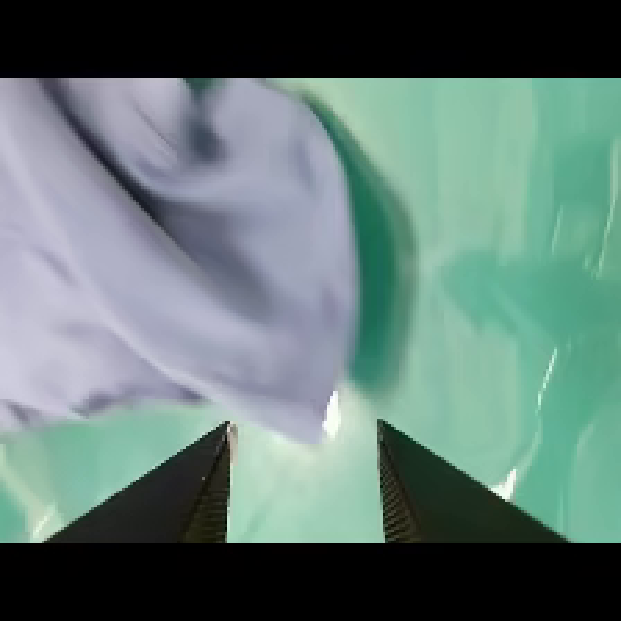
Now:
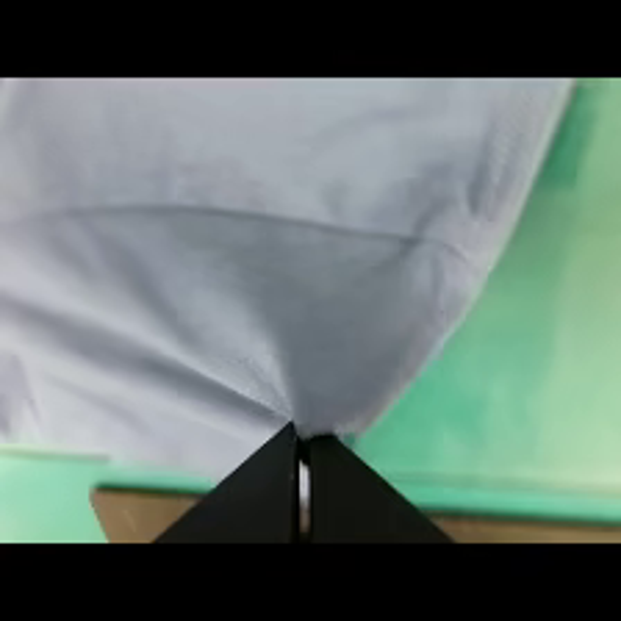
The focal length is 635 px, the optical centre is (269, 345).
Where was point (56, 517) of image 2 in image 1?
out of view
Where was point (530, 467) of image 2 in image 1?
out of view
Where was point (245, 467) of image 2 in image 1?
on the gripper
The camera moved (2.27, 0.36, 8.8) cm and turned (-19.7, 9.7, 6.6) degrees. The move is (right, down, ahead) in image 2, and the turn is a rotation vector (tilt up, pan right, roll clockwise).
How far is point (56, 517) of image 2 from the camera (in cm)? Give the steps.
Same point in image 1: out of view, so can't triangulate
Estimated depth ~ 32.9 cm
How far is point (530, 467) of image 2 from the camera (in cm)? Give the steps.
Same point in image 1: out of view, so can't triangulate
Estimated depth ~ 25.0 cm
